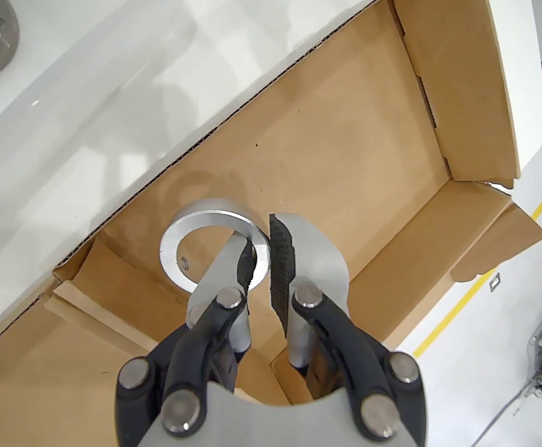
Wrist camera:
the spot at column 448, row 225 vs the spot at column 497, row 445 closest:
The spot at column 448, row 225.
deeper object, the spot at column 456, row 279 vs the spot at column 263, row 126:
The spot at column 456, row 279.
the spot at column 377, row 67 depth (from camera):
0.224m.
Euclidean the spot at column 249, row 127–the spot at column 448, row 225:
0.227m.
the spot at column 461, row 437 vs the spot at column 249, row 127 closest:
The spot at column 249, row 127.
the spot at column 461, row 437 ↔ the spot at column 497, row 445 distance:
1.228m.
